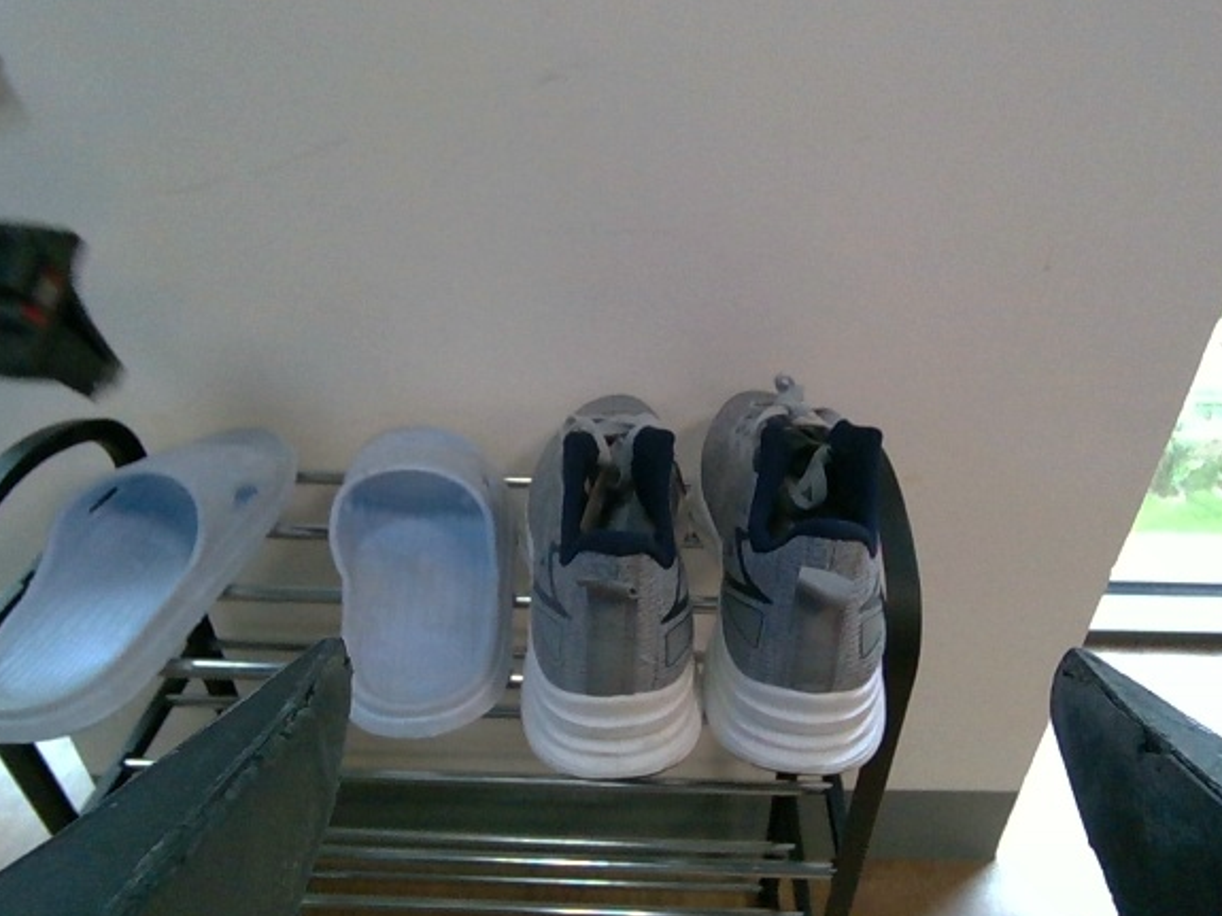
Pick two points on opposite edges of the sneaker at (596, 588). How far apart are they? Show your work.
Real span ~ 6.9 cm
Opposite edges: (535, 593), (685, 581)
Apparent span = sqrt((685 - 535)**2 + (593 - 581)**2) = 150 px
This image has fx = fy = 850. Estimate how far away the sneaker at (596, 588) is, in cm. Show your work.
Depth = focal length * real span / apparent span = 850 * 6.9 / 150 = 39.1 cm
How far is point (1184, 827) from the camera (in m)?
0.08
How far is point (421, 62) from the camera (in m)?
0.45
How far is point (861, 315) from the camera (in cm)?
53.1
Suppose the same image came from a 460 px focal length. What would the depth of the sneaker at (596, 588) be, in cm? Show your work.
Depth = focal length * real span / apparent span = 460 * 6.9 / 150 = 21.2 cm
